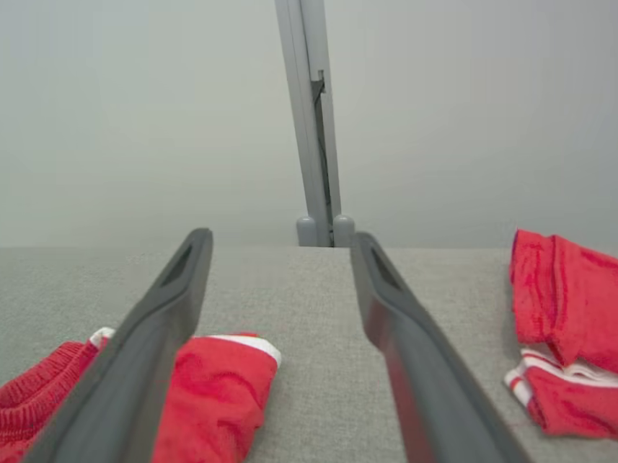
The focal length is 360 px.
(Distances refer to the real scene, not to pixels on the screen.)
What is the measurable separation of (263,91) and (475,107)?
32.4 cm

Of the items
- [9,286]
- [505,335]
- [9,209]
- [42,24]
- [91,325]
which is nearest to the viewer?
[505,335]

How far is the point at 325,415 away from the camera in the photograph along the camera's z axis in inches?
8.59

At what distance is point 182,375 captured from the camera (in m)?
0.214

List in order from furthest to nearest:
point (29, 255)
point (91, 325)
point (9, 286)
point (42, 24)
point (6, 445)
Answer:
point (42, 24) > point (29, 255) > point (9, 286) > point (91, 325) > point (6, 445)

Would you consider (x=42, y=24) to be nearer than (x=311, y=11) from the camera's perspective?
No

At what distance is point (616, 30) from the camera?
0.446m

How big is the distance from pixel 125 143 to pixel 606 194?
32.86 inches

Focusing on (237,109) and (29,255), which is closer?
(29,255)

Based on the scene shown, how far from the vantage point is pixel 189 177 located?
680 mm

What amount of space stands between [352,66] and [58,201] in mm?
725

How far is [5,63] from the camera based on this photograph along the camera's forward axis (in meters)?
0.616

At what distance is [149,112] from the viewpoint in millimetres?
619

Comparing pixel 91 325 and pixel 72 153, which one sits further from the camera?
pixel 72 153

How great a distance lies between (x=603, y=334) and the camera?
0.713ft

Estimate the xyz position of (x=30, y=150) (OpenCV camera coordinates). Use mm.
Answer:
(-610, -179, 718)

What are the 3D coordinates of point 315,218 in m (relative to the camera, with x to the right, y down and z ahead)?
(0.011, -0.027, 0.678)

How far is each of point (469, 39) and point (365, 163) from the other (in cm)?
22.6

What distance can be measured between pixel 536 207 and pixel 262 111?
1.557 feet

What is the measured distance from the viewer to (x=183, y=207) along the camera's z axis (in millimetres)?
721

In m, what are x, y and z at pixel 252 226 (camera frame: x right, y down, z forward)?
(-0.117, -0.012, 0.716)

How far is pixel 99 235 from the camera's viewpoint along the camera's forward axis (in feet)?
2.682

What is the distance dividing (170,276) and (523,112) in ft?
1.910
